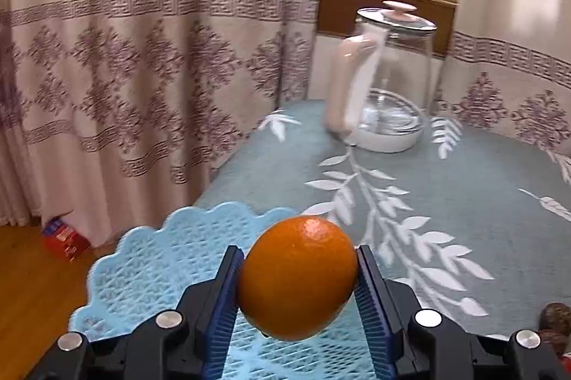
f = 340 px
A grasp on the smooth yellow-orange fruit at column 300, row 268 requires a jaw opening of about 3.5 cm.
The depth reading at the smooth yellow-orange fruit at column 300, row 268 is 10.0 cm.
